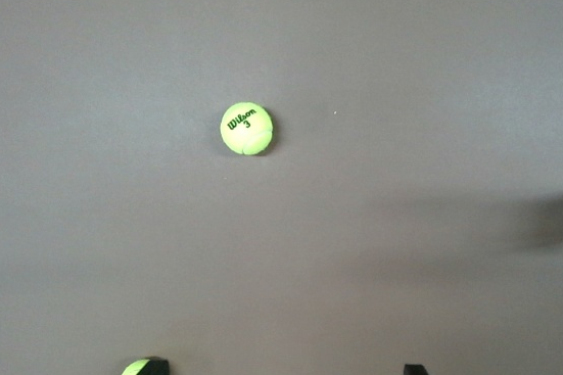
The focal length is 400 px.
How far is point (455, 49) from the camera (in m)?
0.537
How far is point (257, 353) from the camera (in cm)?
63.2
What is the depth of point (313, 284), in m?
0.607
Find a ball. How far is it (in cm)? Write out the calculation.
Position in the image: (245, 127)
Endpoints: (246, 102), (246, 154)
Span in the image = 154 − 102 = 52 px
Physical span ≈ 6.6 cm
Depth = focal length × physical span / span in the image = 400 × 6.6 / 52 = 50.8 cm
